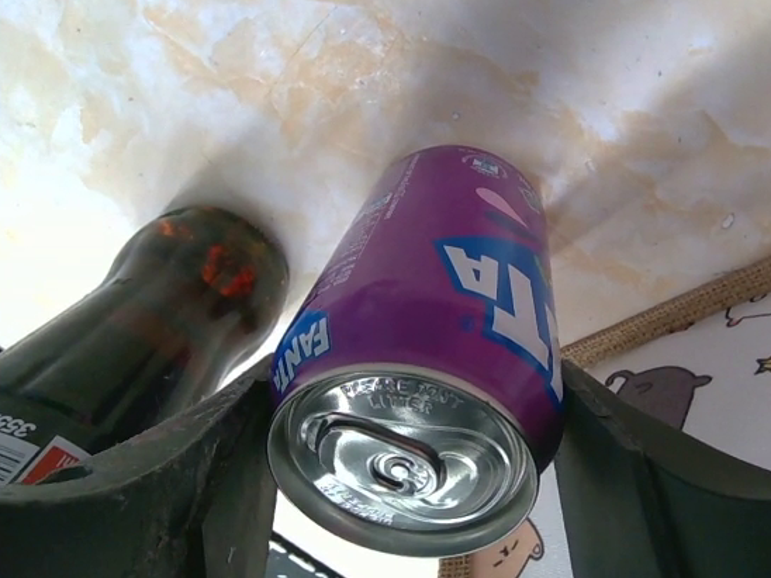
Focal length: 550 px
- Is the purple Fanta soda can small enough across to fit a 5 inches opening?
- yes
- Please tell me the depth of the purple Fanta soda can as seen from the camera. No need to be exact. Spell it out.
- four inches
